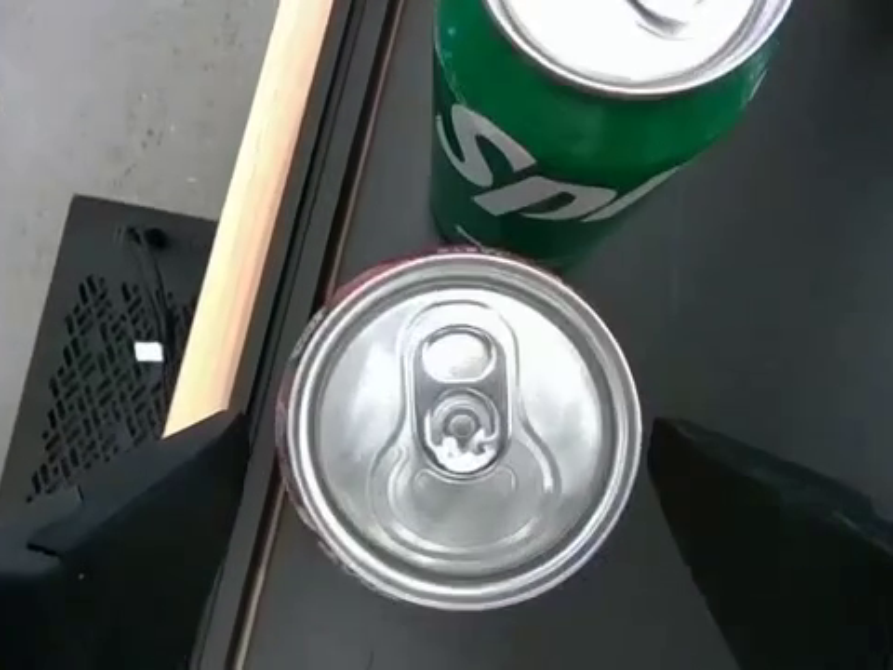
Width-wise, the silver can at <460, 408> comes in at 0.050 metres.
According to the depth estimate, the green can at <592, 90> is 0.095 metres from the camera.
